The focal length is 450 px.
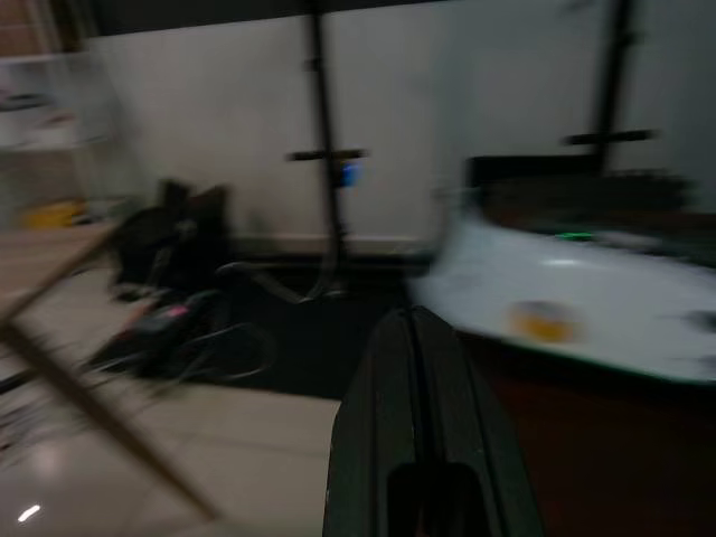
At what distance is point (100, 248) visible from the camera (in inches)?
23.99

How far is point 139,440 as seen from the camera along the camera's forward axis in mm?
714

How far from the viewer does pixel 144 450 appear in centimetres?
71.9

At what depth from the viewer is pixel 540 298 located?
1.225 feet

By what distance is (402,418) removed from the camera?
0.241ft

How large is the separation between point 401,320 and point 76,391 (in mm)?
612

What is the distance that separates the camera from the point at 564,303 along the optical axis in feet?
1.210

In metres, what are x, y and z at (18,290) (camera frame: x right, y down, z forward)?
(-0.374, 0.031, 0.507)

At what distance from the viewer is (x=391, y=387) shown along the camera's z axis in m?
0.080

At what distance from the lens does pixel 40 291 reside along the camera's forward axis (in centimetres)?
50.6

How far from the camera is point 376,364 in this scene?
0.084 meters

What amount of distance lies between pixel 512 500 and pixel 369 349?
0.116 ft

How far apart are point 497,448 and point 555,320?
1.011 feet

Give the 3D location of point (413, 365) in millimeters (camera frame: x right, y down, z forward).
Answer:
(10, 19, 85)

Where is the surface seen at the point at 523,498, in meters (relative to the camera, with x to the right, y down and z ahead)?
(0.024, 0.034, 0.066)

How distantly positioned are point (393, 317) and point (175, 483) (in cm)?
85.0
